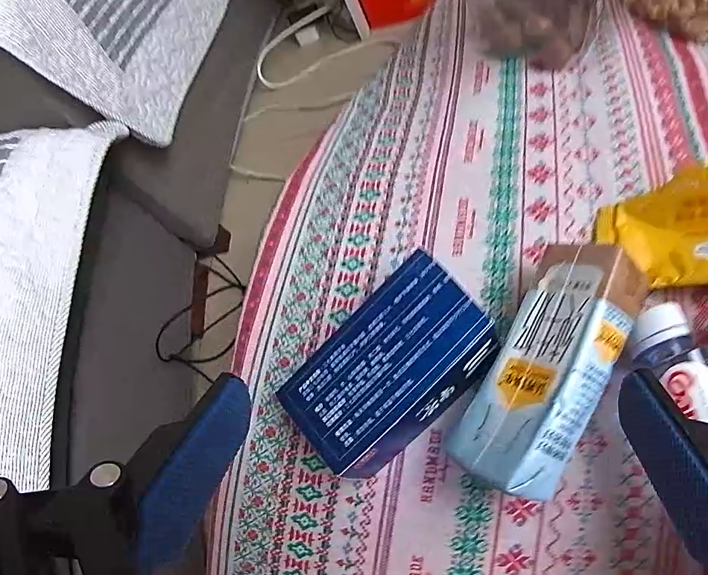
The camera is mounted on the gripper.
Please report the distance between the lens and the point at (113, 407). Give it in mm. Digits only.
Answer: 443
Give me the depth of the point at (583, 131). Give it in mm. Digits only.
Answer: 270
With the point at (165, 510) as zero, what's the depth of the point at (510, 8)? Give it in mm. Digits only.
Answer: 196
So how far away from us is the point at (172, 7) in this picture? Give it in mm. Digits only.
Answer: 554
